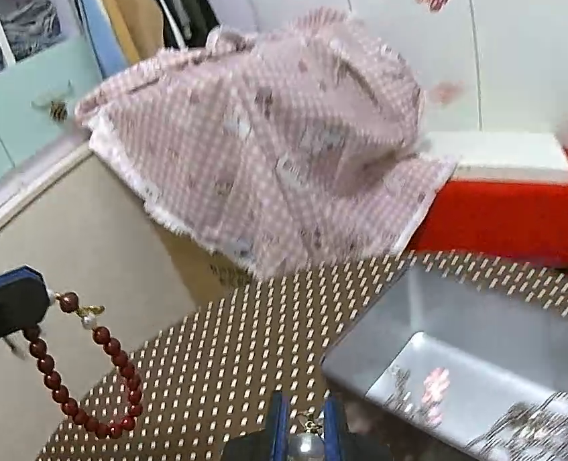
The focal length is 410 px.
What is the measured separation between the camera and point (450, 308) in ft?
0.788

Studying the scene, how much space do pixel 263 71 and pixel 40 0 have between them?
2.426ft

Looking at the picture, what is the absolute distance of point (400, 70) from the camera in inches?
41.76

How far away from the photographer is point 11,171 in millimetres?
832

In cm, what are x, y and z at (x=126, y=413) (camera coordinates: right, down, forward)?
(-13.0, 14.3, 29.4)

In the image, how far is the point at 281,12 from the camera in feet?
4.348

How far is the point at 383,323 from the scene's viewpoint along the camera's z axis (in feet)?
0.785

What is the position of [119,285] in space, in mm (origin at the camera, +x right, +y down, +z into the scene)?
(-433, 131, 1020)

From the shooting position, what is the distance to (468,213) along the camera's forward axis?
44.64 inches

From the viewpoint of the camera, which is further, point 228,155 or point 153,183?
point 153,183

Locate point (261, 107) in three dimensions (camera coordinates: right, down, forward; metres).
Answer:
(-0.046, -0.243, 0.791)

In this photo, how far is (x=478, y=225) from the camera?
114.0 cm

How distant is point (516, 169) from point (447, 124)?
14.73 inches

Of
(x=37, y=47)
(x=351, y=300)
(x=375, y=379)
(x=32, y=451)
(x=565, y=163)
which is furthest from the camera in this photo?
(x=565, y=163)

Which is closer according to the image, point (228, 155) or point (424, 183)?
point (228, 155)

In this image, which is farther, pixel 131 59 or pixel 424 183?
pixel 424 183

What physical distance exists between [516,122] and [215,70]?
3.373 feet

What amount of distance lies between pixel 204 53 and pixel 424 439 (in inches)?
43.55

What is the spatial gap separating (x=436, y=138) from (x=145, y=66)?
36.59 inches

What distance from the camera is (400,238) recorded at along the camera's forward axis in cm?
113.4

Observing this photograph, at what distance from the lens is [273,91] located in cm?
80.5

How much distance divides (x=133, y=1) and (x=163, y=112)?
476 mm

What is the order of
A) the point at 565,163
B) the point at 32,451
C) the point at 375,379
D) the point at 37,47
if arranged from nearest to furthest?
1. the point at 375,379
2. the point at 32,451
3. the point at 37,47
4. the point at 565,163
